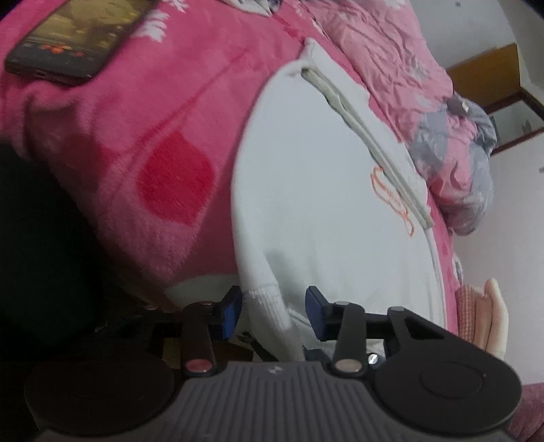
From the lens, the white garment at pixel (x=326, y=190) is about 21.8 cm away.
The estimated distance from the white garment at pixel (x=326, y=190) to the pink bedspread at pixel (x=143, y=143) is 15.4 cm.
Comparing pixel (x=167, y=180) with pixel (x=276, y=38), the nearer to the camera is pixel (x=167, y=180).
